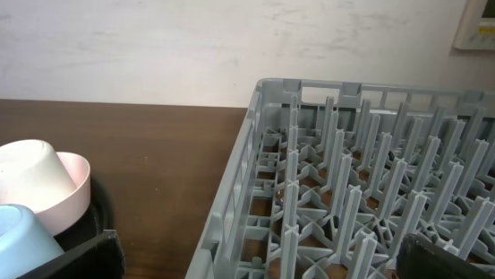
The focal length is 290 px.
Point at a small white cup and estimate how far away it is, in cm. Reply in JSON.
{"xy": [28, 178], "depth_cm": 27.7}
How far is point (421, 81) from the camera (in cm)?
57.7
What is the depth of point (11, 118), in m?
0.56
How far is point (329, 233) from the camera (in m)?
0.31
